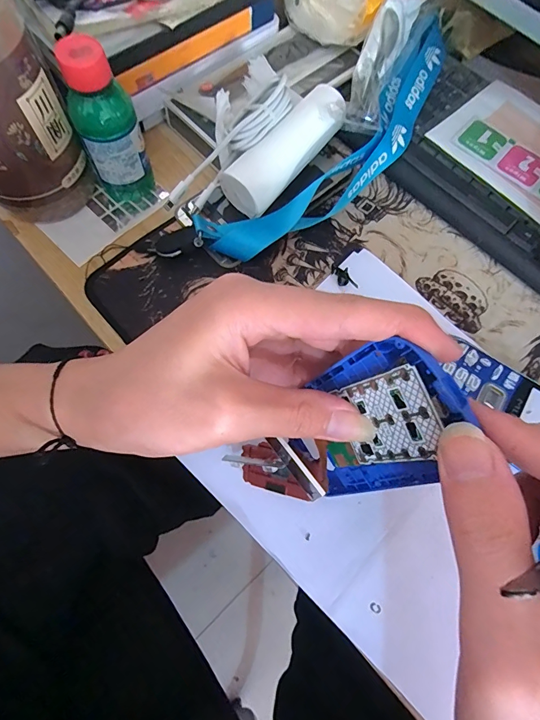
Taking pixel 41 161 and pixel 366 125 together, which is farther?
pixel 366 125

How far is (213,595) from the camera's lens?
0.905 meters

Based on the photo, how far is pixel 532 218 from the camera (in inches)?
11.92

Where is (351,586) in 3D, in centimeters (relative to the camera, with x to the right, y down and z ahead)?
(5.0, 13.8, 23.3)

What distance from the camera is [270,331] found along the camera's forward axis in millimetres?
151

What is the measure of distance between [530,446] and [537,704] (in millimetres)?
65

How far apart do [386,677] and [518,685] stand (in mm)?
156

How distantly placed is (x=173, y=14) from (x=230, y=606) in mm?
1035

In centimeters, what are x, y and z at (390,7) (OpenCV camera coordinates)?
(9.9, -29.1, 31.6)

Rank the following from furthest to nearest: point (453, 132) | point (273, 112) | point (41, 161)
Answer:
point (453, 132) > point (273, 112) > point (41, 161)

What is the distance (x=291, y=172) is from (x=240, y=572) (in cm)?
90.2

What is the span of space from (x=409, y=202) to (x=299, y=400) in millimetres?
247

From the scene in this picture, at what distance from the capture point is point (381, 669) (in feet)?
0.716

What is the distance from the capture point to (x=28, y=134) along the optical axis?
0.234 m

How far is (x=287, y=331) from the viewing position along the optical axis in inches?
5.82

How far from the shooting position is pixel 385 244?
312 millimetres

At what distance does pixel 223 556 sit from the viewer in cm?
92.9

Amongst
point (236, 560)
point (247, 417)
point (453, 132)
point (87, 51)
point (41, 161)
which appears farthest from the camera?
point (236, 560)

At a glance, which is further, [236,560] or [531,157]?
[236,560]

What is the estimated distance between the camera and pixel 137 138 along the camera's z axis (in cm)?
27.4

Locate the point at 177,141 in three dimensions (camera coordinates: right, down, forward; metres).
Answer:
(-0.083, -0.196, 0.344)

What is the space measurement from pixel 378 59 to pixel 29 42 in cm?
25.6

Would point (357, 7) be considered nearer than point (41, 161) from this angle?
No
